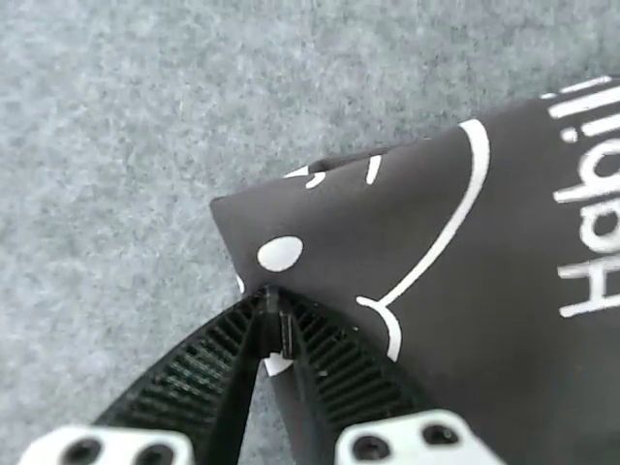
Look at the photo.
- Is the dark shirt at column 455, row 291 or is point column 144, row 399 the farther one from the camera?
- It's the dark shirt at column 455, row 291.
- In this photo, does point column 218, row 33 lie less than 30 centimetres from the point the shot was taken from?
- yes
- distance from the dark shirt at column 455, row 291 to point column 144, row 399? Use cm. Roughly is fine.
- Just about 9 centimetres.
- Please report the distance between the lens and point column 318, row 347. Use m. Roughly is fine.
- That's 0.10 metres.
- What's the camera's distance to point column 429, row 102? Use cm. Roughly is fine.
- 14 centimetres, roughly.
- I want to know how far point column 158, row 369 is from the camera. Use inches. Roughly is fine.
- 4 inches or so.
